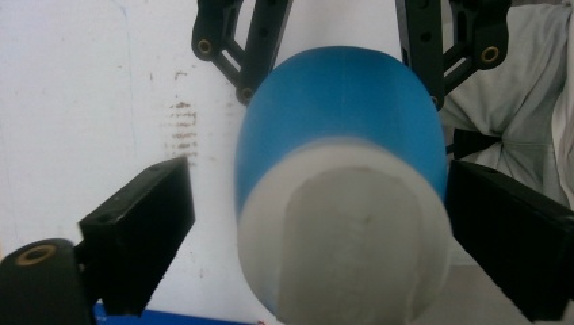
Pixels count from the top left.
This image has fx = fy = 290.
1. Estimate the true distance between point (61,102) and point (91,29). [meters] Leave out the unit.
0.093
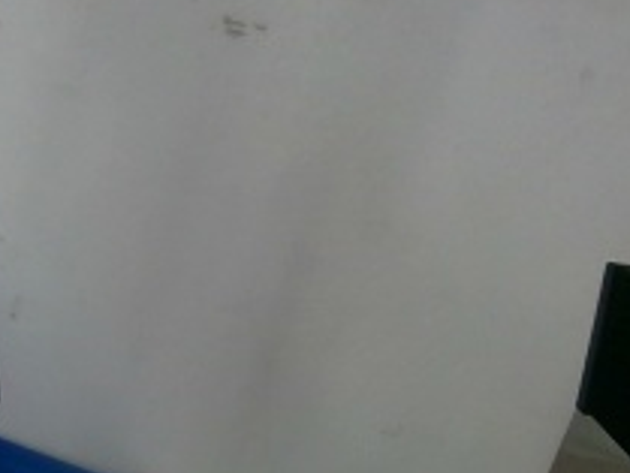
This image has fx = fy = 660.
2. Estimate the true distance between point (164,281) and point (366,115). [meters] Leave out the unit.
0.099
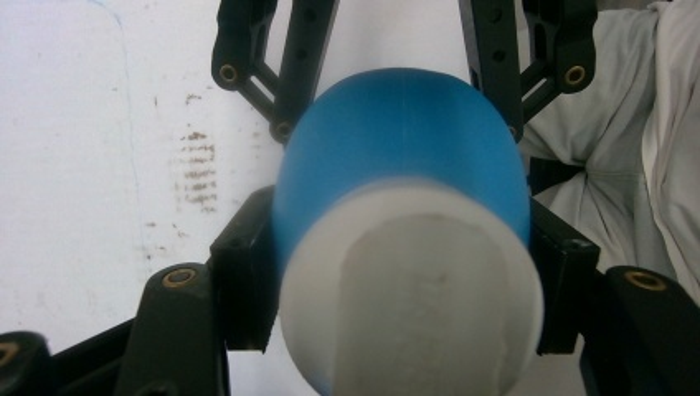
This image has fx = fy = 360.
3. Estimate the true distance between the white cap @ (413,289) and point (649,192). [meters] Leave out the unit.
0.428
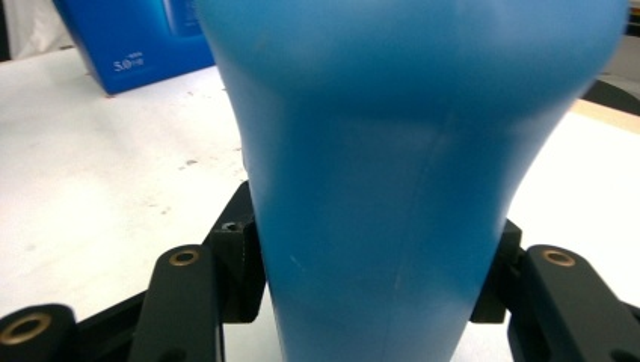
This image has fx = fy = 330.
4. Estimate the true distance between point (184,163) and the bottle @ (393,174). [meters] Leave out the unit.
0.274
